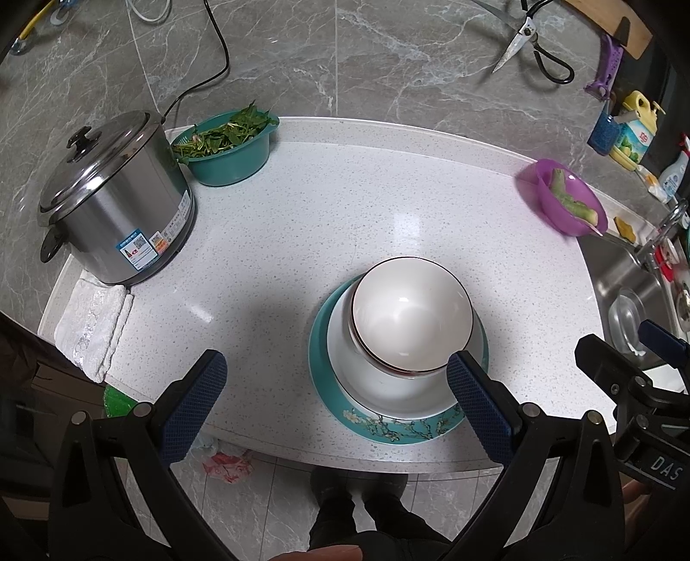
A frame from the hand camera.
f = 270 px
Where in the image do you see the teal flowered plate, and how far from the camera (in mm)?
(388, 427), 308 millimetres
Locate the larger white bowl and estimate the distance from the camera (mm).
(380, 383), 309 millimetres
